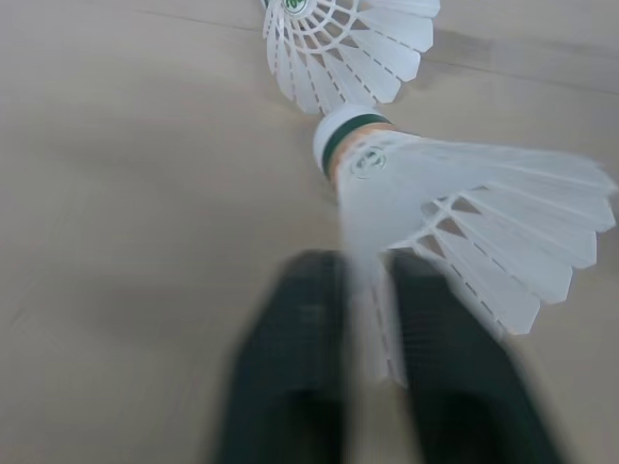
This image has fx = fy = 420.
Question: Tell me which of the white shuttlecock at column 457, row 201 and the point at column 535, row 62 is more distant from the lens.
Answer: the point at column 535, row 62

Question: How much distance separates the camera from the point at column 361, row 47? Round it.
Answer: around 0.17 m

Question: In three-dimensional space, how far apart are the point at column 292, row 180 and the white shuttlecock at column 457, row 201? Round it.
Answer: around 0.06 m

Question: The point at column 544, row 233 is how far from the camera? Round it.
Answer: around 0.11 m

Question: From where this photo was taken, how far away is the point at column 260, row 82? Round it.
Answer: around 0.18 m

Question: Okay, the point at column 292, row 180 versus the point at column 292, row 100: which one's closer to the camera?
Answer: the point at column 292, row 180

